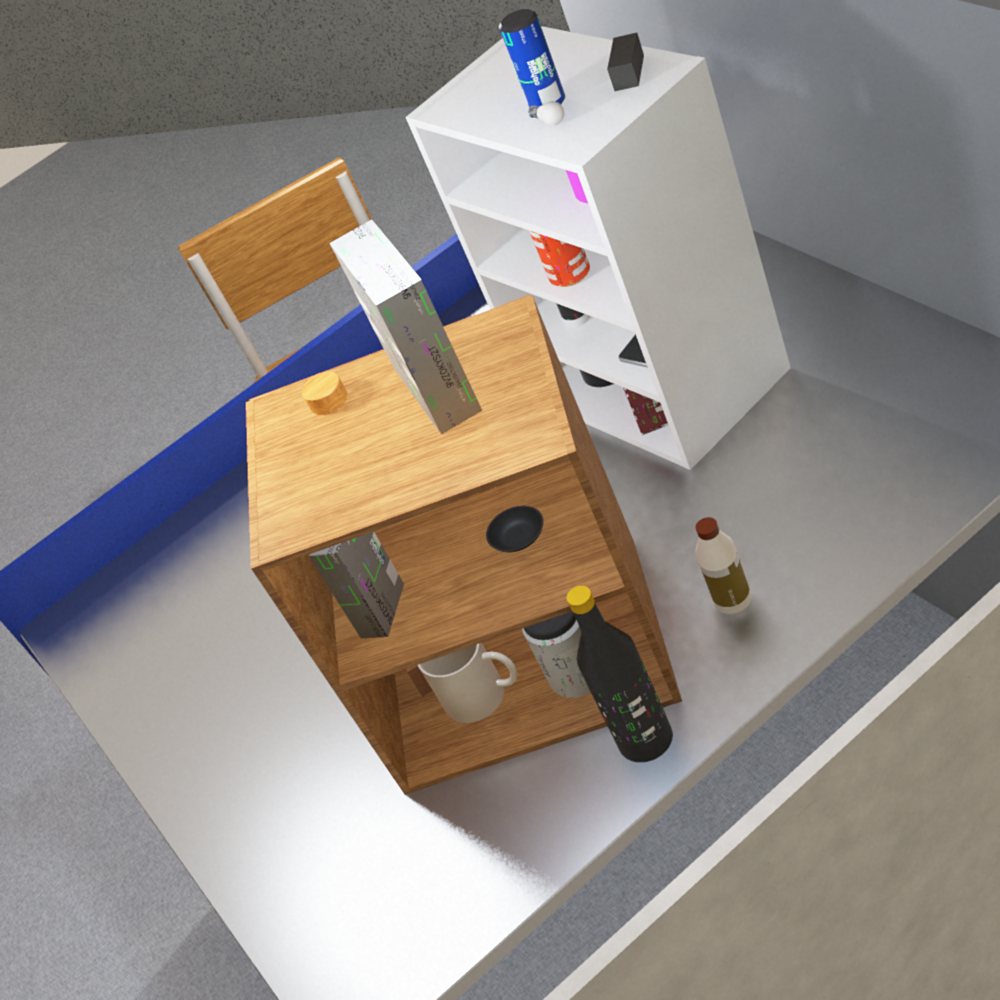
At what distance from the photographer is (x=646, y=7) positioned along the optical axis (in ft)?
8.278

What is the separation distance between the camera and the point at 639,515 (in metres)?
2.319

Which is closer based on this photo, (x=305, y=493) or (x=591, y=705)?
(x=305, y=493)

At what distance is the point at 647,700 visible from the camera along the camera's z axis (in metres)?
1.936

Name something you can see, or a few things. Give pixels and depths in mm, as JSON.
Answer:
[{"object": "can", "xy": [531, 58], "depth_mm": 2034}, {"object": "mug", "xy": [468, 684], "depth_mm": 2083}]

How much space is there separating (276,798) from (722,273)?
0.997 m

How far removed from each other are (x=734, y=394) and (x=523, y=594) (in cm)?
60.6

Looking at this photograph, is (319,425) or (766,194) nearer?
(319,425)

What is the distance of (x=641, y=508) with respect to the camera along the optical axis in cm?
232.8

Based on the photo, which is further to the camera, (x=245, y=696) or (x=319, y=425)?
(x=245, y=696)

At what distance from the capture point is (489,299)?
244.2 cm

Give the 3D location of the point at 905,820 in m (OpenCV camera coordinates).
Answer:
(0.469, 0.370, 1.763)

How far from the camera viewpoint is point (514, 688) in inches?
84.71

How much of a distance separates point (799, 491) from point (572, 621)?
17.62 inches

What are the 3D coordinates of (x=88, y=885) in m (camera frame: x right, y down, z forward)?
(-0.902, 0.845, 3.344)

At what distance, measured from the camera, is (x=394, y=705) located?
217.9cm

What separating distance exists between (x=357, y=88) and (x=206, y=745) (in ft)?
11.588

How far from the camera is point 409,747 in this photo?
2.142m
